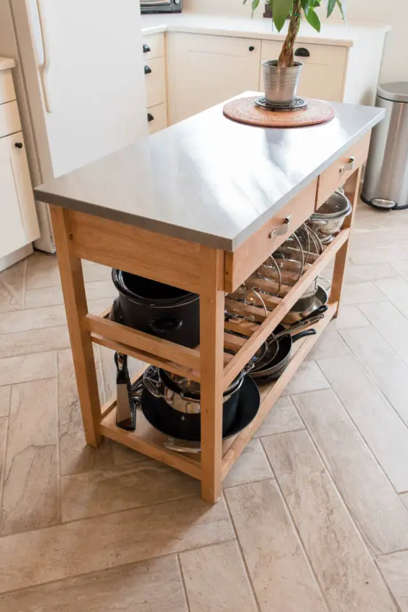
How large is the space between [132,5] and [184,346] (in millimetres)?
2051

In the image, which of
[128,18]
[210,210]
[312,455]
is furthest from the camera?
[128,18]

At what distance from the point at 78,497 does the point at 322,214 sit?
3.89ft

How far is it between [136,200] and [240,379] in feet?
2.14

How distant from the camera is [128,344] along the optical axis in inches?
58.5

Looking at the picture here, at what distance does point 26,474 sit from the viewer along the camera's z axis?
1.72m

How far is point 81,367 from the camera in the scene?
64.0 inches

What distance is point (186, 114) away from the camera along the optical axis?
3.48m

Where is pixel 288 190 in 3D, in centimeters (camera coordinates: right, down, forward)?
(20, -27, 132)

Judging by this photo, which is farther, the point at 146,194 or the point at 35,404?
the point at 35,404

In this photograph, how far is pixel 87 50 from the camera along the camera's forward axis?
2.56 metres

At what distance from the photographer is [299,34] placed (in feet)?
9.37

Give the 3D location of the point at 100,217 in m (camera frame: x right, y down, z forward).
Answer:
(-0.24, -0.20, 1.30)

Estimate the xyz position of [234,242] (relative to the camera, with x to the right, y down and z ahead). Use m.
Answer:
(0.06, -0.13, 1.10)

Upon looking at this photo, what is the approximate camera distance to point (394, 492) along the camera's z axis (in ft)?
5.40

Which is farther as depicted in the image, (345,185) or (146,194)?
(345,185)

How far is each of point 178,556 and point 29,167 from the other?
1.88 m

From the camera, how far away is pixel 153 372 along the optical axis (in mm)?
1791

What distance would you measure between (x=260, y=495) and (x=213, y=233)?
875 mm

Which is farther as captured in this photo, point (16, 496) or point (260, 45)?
point (260, 45)

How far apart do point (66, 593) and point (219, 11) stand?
3486 mm

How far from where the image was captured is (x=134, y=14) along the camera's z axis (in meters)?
2.77

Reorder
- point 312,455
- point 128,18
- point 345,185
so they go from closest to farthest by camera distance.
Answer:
point 312,455 → point 345,185 → point 128,18
